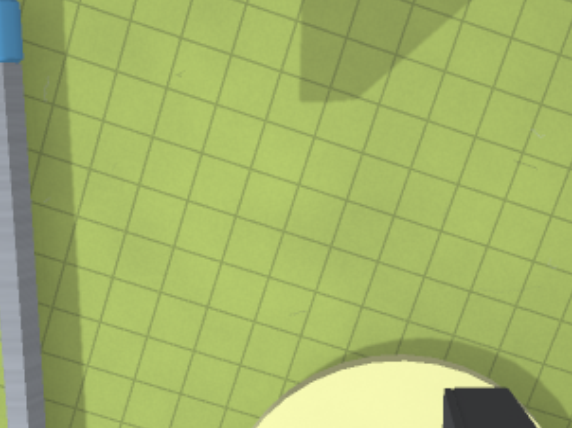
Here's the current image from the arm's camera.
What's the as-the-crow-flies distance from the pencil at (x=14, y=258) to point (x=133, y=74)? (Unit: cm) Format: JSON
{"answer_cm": 4.9}

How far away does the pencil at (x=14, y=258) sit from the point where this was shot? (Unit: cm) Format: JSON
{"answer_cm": 15.8}

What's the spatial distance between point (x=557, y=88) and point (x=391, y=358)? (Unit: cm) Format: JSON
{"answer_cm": 7.5}

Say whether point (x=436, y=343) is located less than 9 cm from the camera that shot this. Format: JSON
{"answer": false}

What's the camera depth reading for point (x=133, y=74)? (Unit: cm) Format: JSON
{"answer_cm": 15.6}

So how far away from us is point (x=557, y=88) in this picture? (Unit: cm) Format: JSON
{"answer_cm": 14.9}

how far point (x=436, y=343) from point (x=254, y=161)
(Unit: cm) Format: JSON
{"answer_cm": 6.3}

